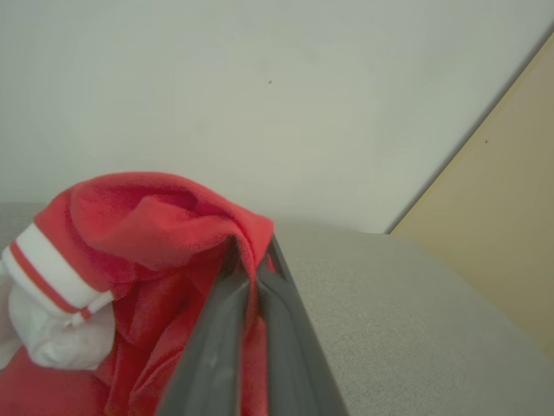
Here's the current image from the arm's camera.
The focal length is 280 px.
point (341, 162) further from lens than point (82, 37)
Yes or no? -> yes
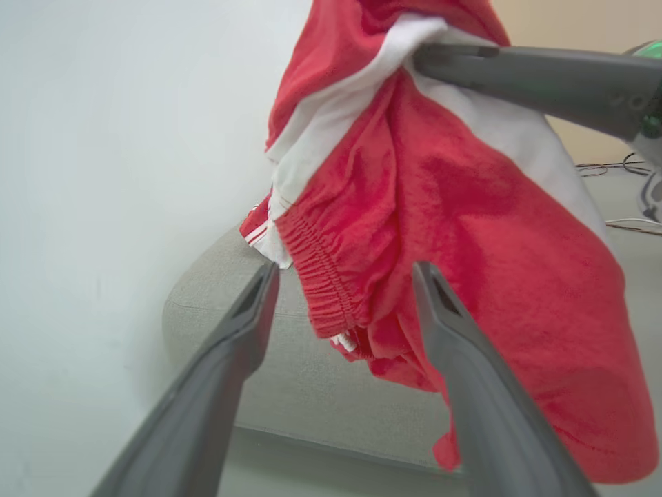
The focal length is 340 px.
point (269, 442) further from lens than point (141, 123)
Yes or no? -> no
